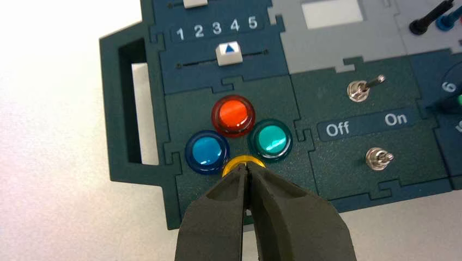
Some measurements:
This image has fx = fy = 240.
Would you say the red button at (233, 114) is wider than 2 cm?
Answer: Yes
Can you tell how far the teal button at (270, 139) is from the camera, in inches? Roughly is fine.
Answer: Estimated at 7 in.
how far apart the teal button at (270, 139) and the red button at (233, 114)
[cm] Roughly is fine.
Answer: Best guess: 3 cm.
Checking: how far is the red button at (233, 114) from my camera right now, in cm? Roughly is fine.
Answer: Its depth is about 17 cm.
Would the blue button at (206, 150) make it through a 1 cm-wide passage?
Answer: No
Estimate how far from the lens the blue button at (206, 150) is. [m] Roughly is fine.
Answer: The camera is 0.17 m from the blue button at (206, 150).
